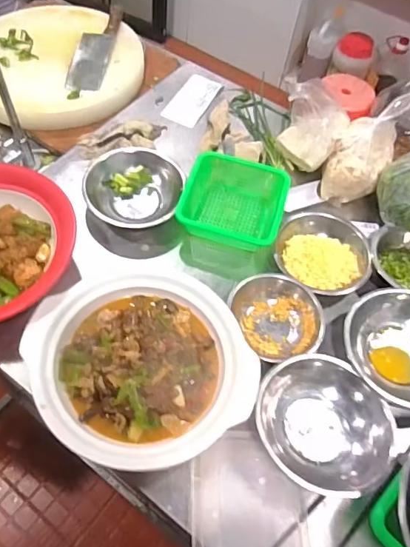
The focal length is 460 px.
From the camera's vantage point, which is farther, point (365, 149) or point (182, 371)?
point (365, 149)

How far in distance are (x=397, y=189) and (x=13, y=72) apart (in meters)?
0.851

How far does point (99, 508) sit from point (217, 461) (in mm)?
898

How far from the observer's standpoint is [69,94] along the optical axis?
1.000 m

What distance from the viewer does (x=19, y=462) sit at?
53.34 inches

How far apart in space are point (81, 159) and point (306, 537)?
0.753m

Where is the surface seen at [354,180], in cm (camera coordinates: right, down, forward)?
(26.7, -16.7, 86.0)

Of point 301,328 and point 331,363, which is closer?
point 331,363

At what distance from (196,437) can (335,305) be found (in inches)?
13.42

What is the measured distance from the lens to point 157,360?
0.636 metres

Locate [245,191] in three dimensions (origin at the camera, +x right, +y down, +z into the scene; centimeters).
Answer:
(7.4, -15.7, 89.8)

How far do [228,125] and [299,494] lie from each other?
0.710 meters

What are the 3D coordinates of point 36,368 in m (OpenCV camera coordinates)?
(-0.233, 0.131, 0.619)

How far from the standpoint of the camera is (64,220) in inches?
28.58

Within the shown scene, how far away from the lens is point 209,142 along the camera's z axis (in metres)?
0.954

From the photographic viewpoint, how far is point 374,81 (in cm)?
231.3

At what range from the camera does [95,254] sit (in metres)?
0.792

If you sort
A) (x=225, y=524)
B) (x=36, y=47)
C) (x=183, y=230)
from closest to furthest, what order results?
(x=225, y=524) < (x=183, y=230) < (x=36, y=47)

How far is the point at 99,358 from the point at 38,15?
0.968 m

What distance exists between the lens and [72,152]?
0.926 meters

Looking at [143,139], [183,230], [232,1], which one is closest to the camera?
[183,230]

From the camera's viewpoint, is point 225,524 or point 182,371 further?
point 182,371

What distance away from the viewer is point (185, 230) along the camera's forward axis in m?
0.838
